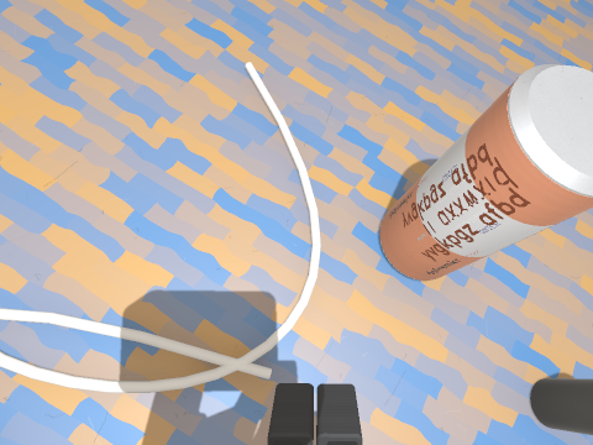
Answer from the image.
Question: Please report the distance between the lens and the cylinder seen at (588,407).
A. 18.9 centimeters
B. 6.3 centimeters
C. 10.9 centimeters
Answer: A

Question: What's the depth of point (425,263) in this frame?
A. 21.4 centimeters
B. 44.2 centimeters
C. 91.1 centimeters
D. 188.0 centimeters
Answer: A

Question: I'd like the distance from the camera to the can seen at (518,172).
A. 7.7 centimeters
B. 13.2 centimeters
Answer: B

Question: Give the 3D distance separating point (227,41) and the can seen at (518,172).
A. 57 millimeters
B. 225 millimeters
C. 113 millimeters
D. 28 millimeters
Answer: B

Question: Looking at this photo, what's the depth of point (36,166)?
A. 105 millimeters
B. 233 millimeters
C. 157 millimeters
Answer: B

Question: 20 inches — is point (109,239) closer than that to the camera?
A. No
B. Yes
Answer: B

